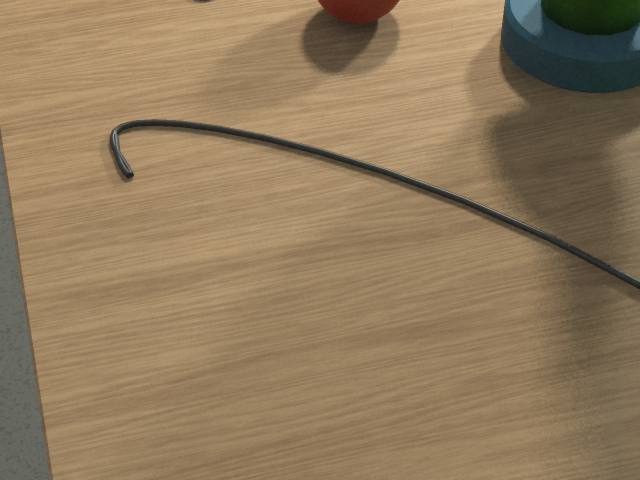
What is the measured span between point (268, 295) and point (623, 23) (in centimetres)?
35.1

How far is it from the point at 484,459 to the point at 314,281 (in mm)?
166

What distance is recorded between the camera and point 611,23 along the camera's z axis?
909 mm

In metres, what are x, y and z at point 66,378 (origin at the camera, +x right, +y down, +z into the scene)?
(-0.148, 0.081, 0.725)

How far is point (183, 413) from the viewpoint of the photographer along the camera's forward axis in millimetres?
706

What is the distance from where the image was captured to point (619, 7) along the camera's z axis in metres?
0.901

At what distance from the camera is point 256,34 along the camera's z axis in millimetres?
979

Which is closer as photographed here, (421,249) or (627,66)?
(421,249)

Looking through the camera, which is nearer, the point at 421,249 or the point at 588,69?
the point at 421,249

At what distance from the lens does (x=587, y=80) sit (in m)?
0.911

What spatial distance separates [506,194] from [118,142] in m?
0.274

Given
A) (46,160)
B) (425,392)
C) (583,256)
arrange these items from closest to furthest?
(425,392) < (583,256) < (46,160)

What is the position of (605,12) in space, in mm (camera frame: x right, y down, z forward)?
(208, -166, 902)

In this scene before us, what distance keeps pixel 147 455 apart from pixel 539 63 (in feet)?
1.411

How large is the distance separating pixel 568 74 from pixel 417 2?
16.0cm

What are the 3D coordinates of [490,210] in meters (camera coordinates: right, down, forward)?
(0.113, -0.020, 0.823)

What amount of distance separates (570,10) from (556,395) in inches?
12.88

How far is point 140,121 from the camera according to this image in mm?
892

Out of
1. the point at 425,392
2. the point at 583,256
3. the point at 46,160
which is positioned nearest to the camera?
the point at 425,392

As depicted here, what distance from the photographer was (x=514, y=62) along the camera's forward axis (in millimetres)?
944

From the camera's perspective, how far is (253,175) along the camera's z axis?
856 millimetres

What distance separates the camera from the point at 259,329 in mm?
752

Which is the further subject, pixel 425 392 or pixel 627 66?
pixel 627 66
